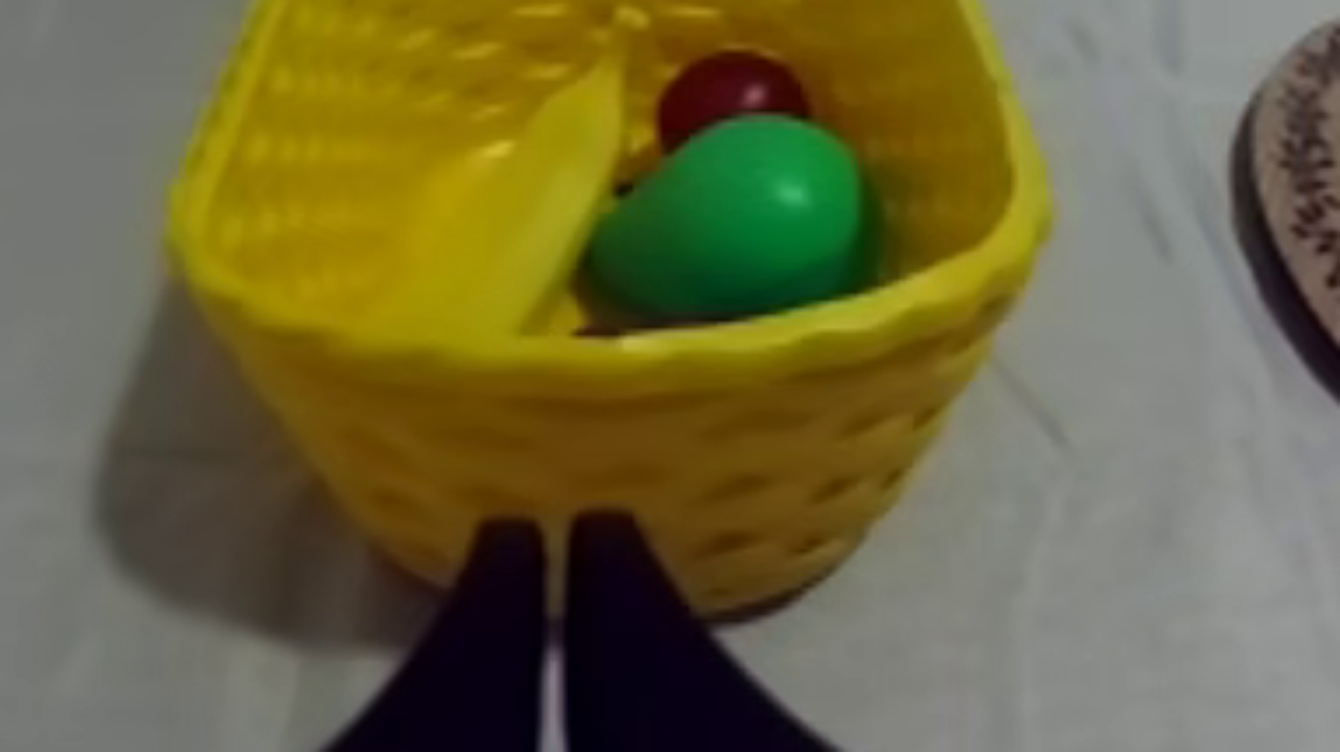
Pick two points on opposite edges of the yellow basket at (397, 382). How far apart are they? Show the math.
True size ≈ 17.7 cm
Opposite edges: (184, 161), (1035, 265)
Size in the image = sqrt((1035 - 184)^2 + (265 - 161)^2) = 857 px
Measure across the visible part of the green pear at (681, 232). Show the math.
True size ≈ 7.8 cm
Opposite edges: (584, 257), (862, 188)
Size in the image = sqrt((862 - 584)^2 + (257 - 188)^2) = 286 px
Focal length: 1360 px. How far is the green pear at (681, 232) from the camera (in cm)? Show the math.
Depth = focal length * true size / size in the image = 1360 * 7.8 / 286 = 37.1 cm
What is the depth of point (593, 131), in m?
0.39
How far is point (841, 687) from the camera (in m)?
0.29
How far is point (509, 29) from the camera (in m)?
0.43
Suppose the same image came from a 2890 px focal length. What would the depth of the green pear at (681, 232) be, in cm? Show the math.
Depth = focal length * true size / size in the image = 2890 * 7.8 / 286 = 78.8 cm
